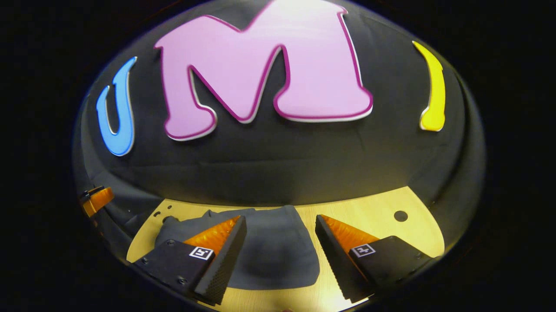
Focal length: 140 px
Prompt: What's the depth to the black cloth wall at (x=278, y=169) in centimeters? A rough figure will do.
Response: 31 centimetres

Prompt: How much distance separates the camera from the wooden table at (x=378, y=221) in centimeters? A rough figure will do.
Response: 29 centimetres

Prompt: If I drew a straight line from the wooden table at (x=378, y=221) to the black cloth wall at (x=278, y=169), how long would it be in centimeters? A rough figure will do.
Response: 34 centimetres

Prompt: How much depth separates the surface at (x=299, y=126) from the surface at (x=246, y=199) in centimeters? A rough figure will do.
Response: 17 centimetres

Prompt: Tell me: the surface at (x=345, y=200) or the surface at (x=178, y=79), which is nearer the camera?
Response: the surface at (x=178, y=79)

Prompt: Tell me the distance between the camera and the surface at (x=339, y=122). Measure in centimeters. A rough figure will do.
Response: 22 centimetres

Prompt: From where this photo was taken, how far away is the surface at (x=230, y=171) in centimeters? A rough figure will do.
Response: 32 centimetres

